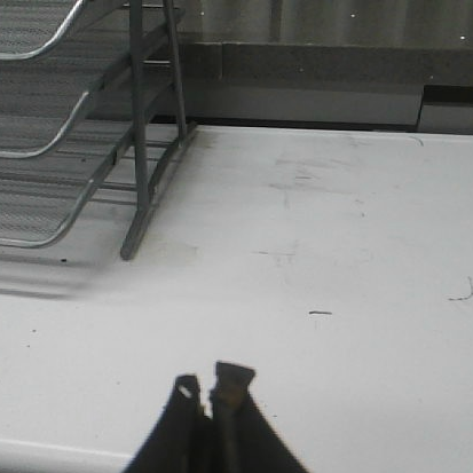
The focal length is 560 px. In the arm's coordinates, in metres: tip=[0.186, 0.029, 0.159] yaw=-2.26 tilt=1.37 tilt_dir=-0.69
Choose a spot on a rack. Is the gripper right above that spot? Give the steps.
Rack: at (9, 151)
Where the gripper would land: below the picture
Gap right in the picture ≈ -0.128 m
Gap up in the picture ≈ 0.265 m
Picture right, in the arm's axes = (cos(yaw), sin(yaw)) = (cos(-2.26), sin(-2.26)) = (-0.636, -0.772)
Picture up, in the arm's axes = (-sin(yaw), cos(yaw)) = (0.772, -0.636)
Move = gap right × picture right + gap up × picture up = -0.128 × (-0.636, -0.772) + 0.265 × (0.772, -0.636) = (0.286, -0.070) m
Target = tip + move = (0.186, 0.029) + (0.286, -0.070) = (0.472, -0.041) m
Length of the move = √(0.286² + (-0.070)²) = 0.294 m
Lined up (within 0.02 m)? 0.294 ≥ 0.02, so no
